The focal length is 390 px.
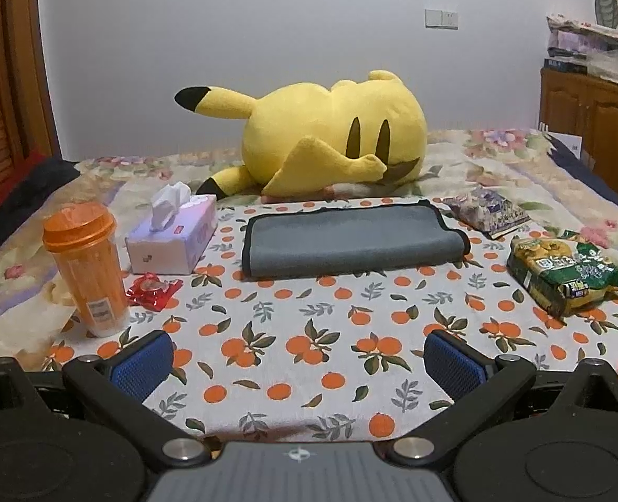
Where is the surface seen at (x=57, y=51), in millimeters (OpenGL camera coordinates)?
(-1296, 1028, -1511)

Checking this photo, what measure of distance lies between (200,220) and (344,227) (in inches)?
8.43

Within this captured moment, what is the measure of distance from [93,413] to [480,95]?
210.7cm

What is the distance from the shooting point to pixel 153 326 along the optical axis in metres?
0.42

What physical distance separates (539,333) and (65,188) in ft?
3.19

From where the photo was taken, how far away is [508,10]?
153.3 cm

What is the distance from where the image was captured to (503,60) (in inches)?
65.70

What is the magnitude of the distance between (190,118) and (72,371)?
1.89 m

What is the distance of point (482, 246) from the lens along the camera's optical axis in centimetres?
54.5

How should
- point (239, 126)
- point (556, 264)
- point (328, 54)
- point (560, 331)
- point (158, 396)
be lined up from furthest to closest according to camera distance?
point (239, 126) → point (328, 54) → point (556, 264) → point (560, 331) → point (158, 396)

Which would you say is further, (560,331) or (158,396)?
(560,331)

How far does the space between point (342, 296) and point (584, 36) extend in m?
1.90

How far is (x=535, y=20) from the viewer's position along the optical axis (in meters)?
1.55

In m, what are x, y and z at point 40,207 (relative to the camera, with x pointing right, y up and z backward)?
(-0.587, 0.091, -0.705)

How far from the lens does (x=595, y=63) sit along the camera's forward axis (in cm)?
126.8

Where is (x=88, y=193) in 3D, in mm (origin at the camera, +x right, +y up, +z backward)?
(-514, 133, -801)

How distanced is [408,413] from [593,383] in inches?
9.71

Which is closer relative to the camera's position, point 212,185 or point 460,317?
point 460,317

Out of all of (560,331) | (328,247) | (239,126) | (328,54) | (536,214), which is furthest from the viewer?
(239,126)

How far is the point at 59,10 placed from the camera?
1.40m

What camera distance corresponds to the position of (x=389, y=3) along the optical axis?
1.54 metres

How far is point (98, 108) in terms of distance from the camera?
1694mm

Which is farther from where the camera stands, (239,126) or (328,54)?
(239,126)
